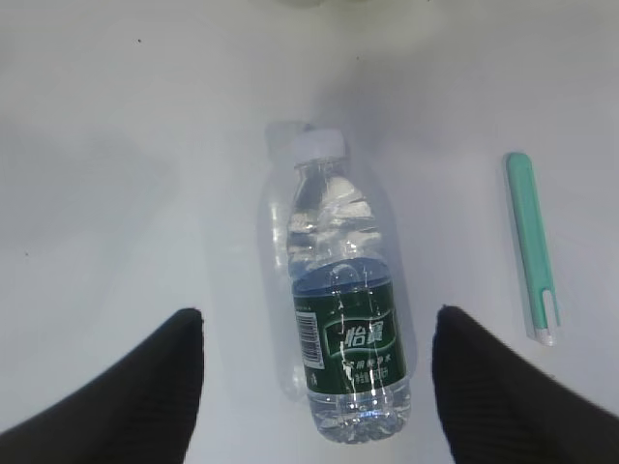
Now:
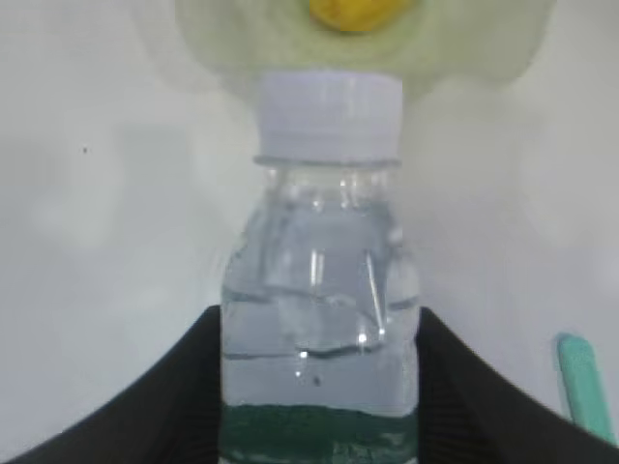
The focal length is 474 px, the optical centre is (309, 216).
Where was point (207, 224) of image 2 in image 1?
[237, 95]
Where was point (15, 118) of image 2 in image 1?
[74, 23]
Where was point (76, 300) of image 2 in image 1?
[154, 158]
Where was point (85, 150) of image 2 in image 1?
[134, 44]
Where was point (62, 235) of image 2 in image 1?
[133, 113]
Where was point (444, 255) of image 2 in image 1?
[418, 101]
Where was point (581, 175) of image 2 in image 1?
[528, 23]
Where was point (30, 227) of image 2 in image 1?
[108, 109]
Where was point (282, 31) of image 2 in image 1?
out of view
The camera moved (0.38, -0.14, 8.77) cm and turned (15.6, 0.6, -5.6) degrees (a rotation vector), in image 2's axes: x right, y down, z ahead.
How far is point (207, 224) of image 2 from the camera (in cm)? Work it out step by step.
In image 1: (237, 95)
Lens distortion: small
With the camera's turn undone = (237, 95) rotated by (-15.6, -0.6, 5.6) degrees = (240, 220)
Parallax in x = 240 - 207 = 33 px
Pixels from centre = 240 - 309 = -69 px
Depth = (focal length * move right - pixels from centre * move ahead) / parallax = (474 * 0.38 - (-69) * 8.77) / 33 = (180.12 - (-605.13)) / 33 = 785.25 / 33 = 23.8 cm
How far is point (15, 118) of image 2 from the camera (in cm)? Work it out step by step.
In image 1: (74, 23)
Lens distortion: small
With the camera's turn undone = (74, 23) rotated by (-15.6, -0.6, 5.6) degrees = (98, 141)
Parallax in x = 98 - 15 = 83 px
Pixels from centre = 98 - 309 = -211 px
Depth = (focal length * move right - pixels from centre * move ahead) / parallax = (474 * 0.38 - (-211) * 8.77) / 83 = (180.12 - (-1850.47)) / 83 = 2030.59 / 83 = 24.5 cm
